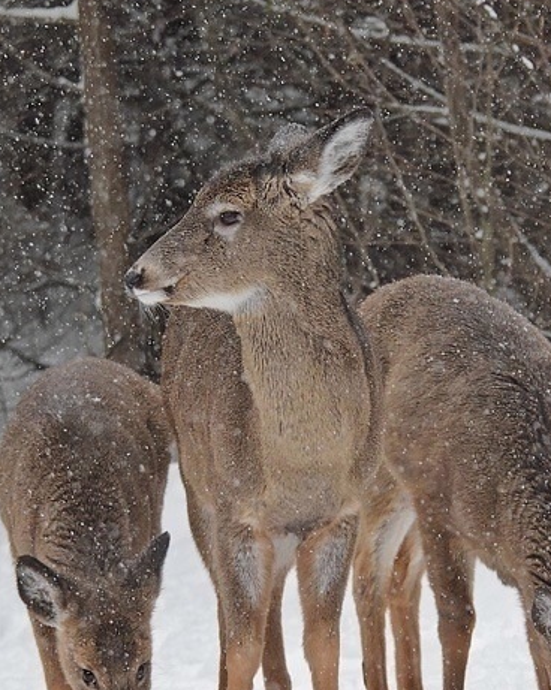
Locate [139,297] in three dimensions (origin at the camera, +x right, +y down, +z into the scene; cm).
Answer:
(-51, -18, 1176)

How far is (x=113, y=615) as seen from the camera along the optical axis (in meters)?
12.7

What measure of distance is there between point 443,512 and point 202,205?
10.2ft

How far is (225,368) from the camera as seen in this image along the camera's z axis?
504 inches

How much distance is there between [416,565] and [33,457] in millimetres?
2660

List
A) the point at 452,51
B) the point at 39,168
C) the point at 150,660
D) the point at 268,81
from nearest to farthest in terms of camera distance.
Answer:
the point at 150,660 → the point at 452,51 → the point at 268,81 → the point at 39,168

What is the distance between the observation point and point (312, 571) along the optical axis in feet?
40.0

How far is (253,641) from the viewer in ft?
39.4

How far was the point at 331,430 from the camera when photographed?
38.9 ft

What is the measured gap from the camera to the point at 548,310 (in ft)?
96.4

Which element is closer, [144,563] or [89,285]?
[144,563]

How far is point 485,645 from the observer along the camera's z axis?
17.5 meters

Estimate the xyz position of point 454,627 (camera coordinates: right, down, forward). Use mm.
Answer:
(836, 1322, 14462)

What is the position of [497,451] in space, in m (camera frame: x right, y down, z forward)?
(1.01, 0.48, 14.07)

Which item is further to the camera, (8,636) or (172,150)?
(172,150)

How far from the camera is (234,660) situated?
12.0 meters

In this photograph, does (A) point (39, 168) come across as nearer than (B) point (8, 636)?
No

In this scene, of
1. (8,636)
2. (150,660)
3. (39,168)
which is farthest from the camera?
(39,168)

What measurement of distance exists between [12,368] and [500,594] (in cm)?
2139

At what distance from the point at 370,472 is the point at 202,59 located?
2283 cm

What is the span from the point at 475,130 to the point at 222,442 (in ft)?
48.9

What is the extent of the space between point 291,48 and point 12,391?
1027 centimetres

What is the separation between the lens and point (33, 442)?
14.8 meters
